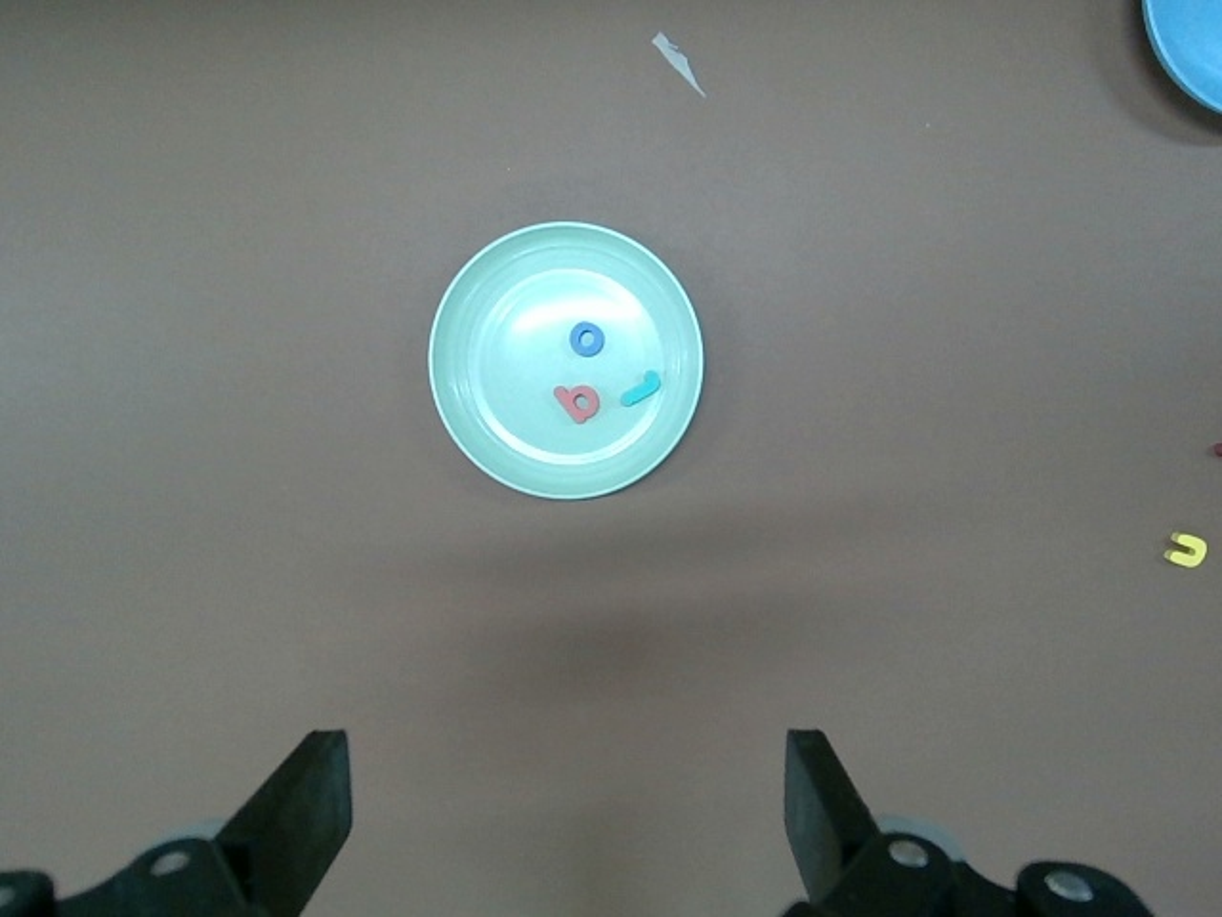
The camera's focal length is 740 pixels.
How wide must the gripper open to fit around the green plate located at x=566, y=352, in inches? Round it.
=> 8 inches
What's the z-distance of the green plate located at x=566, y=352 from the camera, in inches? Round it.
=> 22 inches
